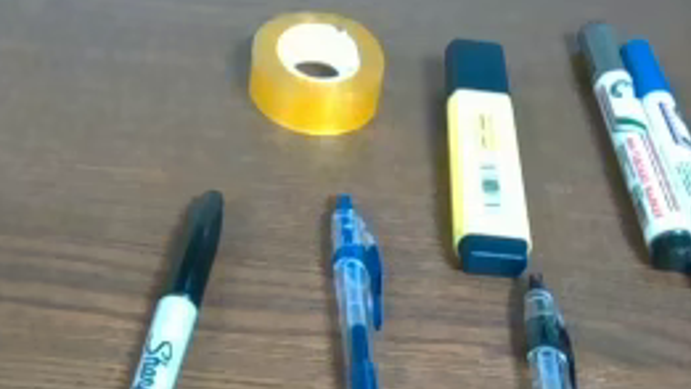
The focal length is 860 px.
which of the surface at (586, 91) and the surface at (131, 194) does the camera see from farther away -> The surface at (586, 91)
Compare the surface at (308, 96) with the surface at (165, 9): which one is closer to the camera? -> The surface at (308, 96)
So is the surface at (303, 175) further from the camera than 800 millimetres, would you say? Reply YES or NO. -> NO
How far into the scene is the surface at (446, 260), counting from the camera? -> 301 millimetres
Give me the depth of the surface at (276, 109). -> 341 millimetres
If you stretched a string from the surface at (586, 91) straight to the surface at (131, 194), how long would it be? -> 204 millimetres
